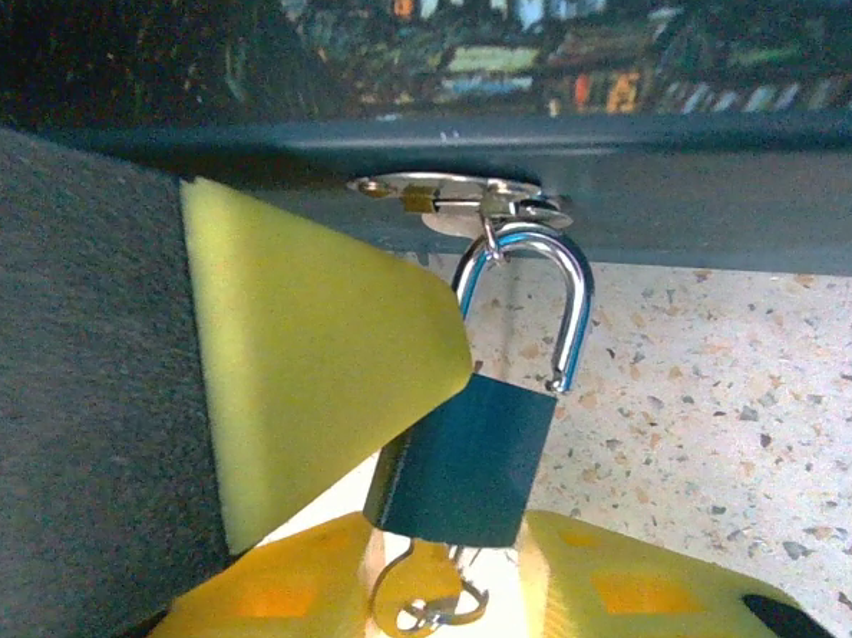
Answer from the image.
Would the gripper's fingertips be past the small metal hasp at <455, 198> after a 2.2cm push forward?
yep
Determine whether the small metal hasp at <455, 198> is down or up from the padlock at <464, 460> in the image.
up
